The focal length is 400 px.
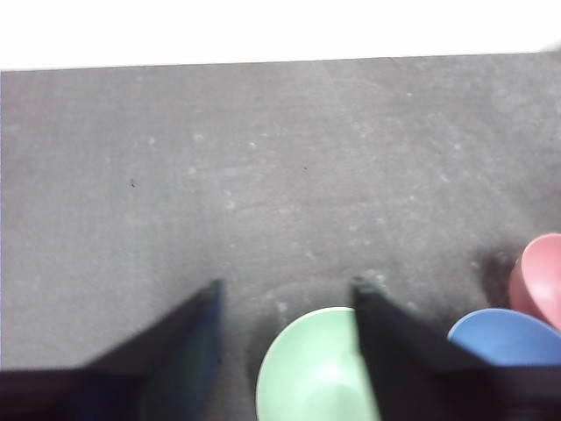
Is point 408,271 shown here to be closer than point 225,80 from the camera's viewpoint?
Yes

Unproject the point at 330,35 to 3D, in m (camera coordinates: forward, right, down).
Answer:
(0.762, 0.081, -0.335)

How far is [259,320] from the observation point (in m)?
0.422

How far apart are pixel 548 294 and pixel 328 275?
26.6cm

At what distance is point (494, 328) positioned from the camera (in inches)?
15.32

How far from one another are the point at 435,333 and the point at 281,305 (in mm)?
355

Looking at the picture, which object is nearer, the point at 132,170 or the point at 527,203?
the point at 132,170

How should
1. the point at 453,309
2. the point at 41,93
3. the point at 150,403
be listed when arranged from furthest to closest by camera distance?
1. the point at 41,93
2. the point at 453,309
3. the point at 150,403

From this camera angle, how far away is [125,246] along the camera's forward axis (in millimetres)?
464

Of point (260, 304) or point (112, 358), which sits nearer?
point (112, 358)

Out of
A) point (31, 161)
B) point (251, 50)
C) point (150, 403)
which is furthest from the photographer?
point (251, 50)

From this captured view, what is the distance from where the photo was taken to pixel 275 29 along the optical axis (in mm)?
724

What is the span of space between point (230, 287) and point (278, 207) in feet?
0.441

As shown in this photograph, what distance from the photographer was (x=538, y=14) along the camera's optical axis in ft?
2.797

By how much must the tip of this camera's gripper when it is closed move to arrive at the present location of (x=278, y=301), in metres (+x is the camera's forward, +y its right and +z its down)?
(0.306, -0.010, 0.073)

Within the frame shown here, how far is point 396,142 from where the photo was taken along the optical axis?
65.2cm

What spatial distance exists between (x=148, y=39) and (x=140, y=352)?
704mm

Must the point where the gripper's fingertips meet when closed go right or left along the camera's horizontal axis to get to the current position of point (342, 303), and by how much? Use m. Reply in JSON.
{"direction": "right", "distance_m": 0.062}

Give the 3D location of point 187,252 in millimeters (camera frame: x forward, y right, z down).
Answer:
(468, -118, 48)

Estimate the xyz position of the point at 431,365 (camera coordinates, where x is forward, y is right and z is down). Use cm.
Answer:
(7.9, 2.9, 3.0)

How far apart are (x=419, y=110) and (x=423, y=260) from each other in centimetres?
33.4

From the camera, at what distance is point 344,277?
46.7 cm

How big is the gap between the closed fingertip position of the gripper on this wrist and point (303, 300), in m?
0.319

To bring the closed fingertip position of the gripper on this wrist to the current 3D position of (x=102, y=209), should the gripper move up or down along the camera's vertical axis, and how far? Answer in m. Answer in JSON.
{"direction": "up", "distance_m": 0.029}

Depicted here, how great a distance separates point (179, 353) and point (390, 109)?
2.266 feet

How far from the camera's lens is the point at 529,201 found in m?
0.591

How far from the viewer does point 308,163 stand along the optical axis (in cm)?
59.5
